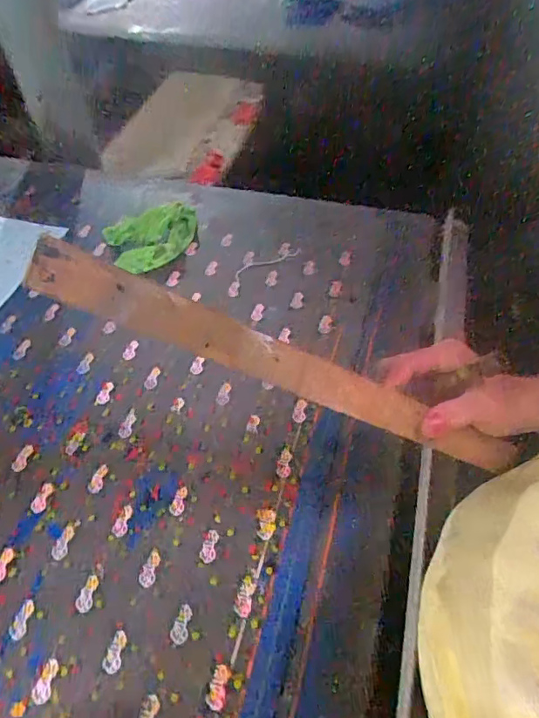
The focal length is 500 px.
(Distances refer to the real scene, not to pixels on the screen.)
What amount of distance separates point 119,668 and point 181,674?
5.8 centimetres

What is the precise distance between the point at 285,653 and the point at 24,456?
1.223 feet

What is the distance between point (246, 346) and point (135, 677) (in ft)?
1.117

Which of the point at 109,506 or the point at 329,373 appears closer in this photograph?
the point at 329,373

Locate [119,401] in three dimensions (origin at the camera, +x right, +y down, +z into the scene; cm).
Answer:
(-19.5, 5.5, 64.8)

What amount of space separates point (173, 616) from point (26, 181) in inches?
35.78

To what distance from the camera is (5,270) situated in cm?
82.0

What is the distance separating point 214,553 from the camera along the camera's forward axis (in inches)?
20.62

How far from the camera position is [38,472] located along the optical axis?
0.590 m

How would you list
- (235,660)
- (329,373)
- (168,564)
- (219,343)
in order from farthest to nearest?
(168,564)
(235,660)
(329,373)
(219,343)

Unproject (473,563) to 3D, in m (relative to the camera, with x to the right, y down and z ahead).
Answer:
(0.150, 0.150, 0.368)

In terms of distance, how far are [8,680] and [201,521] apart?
0.219 metres

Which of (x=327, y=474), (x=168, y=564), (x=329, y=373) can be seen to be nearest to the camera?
(x=329, y=373)

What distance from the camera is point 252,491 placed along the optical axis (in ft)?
1.864

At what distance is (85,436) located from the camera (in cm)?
62.1

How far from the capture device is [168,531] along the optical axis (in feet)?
1.770

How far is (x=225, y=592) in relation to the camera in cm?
49.9

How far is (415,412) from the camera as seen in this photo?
15.71 inches

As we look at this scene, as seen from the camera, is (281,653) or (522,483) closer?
(522,483)

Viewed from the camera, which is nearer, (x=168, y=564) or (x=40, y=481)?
(x=168, y=564)

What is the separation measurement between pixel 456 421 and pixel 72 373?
498 millimetres

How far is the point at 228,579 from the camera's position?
19.98 inches

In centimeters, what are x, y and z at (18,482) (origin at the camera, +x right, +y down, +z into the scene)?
(-29.3, 14.4, 58.5)
